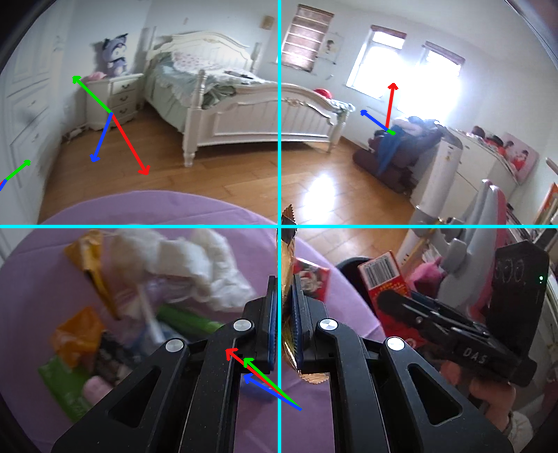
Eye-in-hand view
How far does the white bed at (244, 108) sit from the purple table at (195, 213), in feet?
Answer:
It comes to 4.7 feet.
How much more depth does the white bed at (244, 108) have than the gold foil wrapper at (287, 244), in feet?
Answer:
The white bed at (244, 108) is farther by 4.2 feet.
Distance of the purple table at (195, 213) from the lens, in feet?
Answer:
I'd say 1.0 feet.
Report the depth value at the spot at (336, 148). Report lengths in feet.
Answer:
Maybe 9.1 feet.
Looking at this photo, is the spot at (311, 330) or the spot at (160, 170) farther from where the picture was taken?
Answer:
The farther one is the spot at (160, 170).
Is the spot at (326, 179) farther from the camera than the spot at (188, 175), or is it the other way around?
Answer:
The more distant is the spot at (326, 179).
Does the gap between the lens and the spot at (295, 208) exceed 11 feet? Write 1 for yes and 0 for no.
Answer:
0
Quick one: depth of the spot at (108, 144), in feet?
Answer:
That's 4.6 feet.
